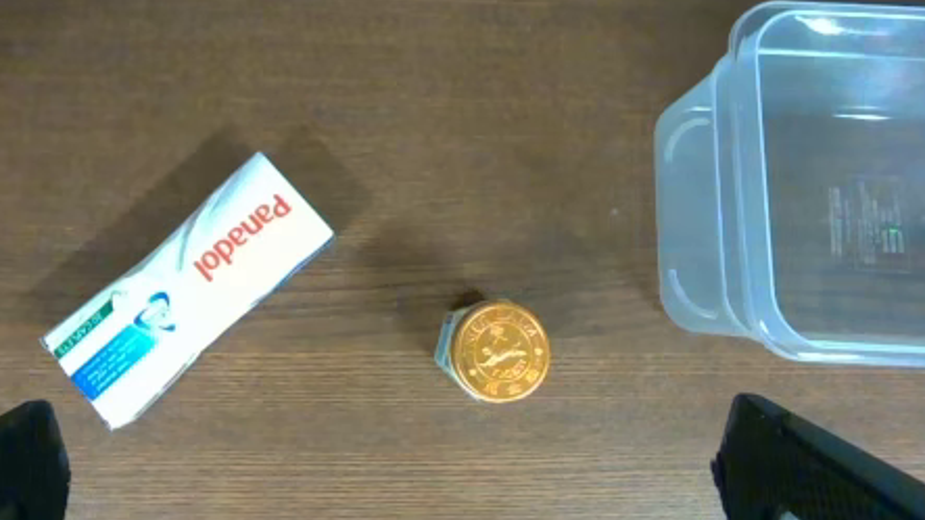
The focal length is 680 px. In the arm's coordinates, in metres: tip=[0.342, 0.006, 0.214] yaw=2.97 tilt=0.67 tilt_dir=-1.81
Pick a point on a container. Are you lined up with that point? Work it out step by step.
Container: pixel (863, 140)
Spot straight below the gripper: (370, 371)
Error right in the image ≈ 0.255 m
Error up in the image ≈ 0.117 m
Image right, in the arm's axes = (cos(yaw), sin(yaw)) = (cos(2.97), sin(2.97)) = (-0.985, 0.171)
Image up, in the arm's axes = (-sin(yaw), cos(yaw)) = (-0.171, -0.985)
Move = error right × image right + error up × image up = 0.255 × (-0.985, 0.171) + 0.117 × (-0.171, -0.985) = (-0.271, -0.072) m
Goal = tip + move = (0.342, 0.006) + (-0.271, -0.072) = (0.071, -0.066) m
Distance to move = √((-0.271)² + (-0.072)²) = 0.280 m
Lined up (within 0.02 m)? 0.280 ≥ 0.02, so no
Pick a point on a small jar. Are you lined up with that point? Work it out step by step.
Small jar: pixel (491, 353)
Spot straight below the gripper: (370, 371)
Error right in the image ≈ 0.047 m
Error up in the image ≈ 0.009 m
Image right, in the arm's axes = (cos(yaw), sin(yaw)) = (cos(2.97), sin(2.97)) = (-0.985, 0.171)
Image up, in the arm's axes = (-sin(yaw), cos(yaw)) = (-0.171, -0.985)
Move = error right × image right + error up × image up = 0.047 × (-0.985, 0.171) + 0.009 × (-0.171, -0.985) = (-0.048, -0.001) m
Goal = tip + move = (0.342, 0.006) + (-0.048, -0.001) = (0.294, 0.005) m
Distance to move = √((-0.048)² + (-0.001)²) = 0.048 m
Lined up (within 0.02 m)? 0.048 ≥ 0.02, so no
